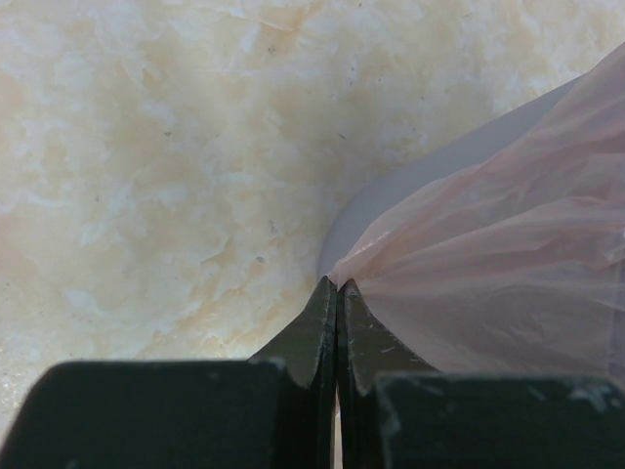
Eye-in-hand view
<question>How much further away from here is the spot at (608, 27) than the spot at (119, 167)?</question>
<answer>13.0 centimeters.</answer>
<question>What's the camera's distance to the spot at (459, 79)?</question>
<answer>36.8 centimeters.</answer>
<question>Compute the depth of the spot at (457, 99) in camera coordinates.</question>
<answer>36.7 centimeters.</answer>
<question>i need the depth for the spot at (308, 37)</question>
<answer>33.0 centimeters.</answer>
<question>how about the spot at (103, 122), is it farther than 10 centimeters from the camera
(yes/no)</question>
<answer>Yes.</answer>
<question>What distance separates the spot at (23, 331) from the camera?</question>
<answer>27.4 centimeters.</answer>
